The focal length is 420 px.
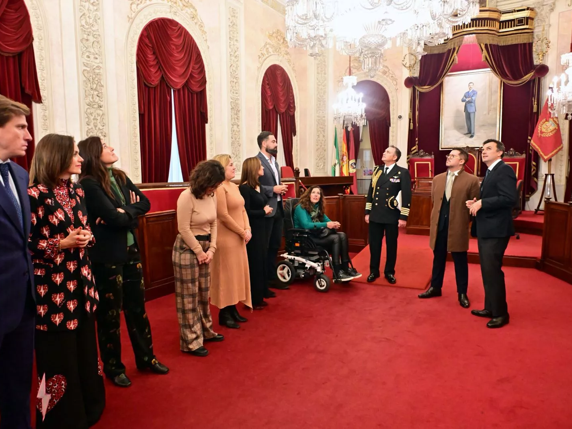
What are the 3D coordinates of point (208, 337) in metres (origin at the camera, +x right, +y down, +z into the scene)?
(-0.60, 0.95, 3.23)

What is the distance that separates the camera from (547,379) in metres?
2.67

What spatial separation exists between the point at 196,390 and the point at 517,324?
2797 millimetres

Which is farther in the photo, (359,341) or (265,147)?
(265,147)

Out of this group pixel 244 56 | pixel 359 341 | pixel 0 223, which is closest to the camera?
pixel 0 223

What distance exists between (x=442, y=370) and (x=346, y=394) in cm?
76

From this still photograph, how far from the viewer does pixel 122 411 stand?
2339mm

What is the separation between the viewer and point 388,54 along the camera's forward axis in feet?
32.7

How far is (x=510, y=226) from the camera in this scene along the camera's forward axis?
11.4ft

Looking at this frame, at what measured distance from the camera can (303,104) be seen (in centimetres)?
1002

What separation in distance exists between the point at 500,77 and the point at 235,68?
5.81 metres

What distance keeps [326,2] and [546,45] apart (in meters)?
6.91

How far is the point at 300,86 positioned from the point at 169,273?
659cm

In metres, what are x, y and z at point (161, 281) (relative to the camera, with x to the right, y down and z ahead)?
(-1.36, 0.74, 4.60)

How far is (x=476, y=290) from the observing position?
4.63 meters

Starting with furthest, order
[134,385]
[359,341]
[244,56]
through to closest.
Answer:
[244,56] > [359,341] > [134,385]

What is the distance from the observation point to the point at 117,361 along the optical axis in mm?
2629

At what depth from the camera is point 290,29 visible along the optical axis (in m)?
4.44

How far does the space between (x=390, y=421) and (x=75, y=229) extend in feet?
6.15

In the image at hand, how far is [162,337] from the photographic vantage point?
340 cm

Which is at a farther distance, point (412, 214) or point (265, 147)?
point (412, 214)

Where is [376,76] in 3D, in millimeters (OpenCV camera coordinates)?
(2203, -3382, 10145)

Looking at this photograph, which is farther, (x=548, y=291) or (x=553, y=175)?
(x=553, y=175)
